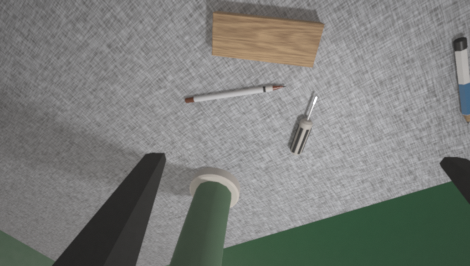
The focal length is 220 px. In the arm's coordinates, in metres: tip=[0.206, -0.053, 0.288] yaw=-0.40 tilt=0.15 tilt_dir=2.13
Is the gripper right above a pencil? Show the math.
Pencil: at (463, 75)
Spot straight below the gripper: (281, 48)
Offset right in the picture ≈ 0.201 m
Offset up in the picture ≈ -0.023 m
Picture right, in the arm's axes = (cos(yaw), sin(yaw)) = (cos(-0.40), sin(-0.40)) = (0.921, -0.389)
Picture up, in the arm's axes = (-sin(yaw), cos(yaw)) = (0.389, 0.921)
Move = offset right · picture right + offset up · picture up = 0.201 · (0.921, -0.389) + (-0.023) · (0.389, 0.921) = (0.176, -0.099) m
New position = tip + move = (0.206, -0.053) + (0.176, -0.099) = (0.382, -0.152) m
Length of the move = √(0.176² + (-0.099)²) = 0.202 m
Lined up (within 0.02 m)? 0.202 ≥ 0.02, so no
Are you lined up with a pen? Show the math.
Pen: at (233, 93)
Spot straight below the gripper: (281, 48)
Offset right in the picture ≈ -0.056 m
Offset up in the picture ≈ -0.063 m
Picture right, in the arm's axes = (cos(yaw), sin(yaw)) = (cos(-0.40), sin(-0.40)) = (0.921, -0.389)
Picture up, in the arm's axes = (-sin(yaw), cos(yaw)) = (0.389, 0.921)
Move = offset right · picture right + offset up · picture up = -0.056 · (0.921, -0.389) + (-0.063) · (0.389, 0.921) = (-0.076, -0.036) m
New position = tip + move = (0.206, -0.053) + (-0.076, -0.036) = (0.130, -0.089) m
Length of the move = √((-0.076)² + (-0.036)²) = 0.084 m
Lined up (within 0.02 m)? 0.084 ≥ 0.02, so no
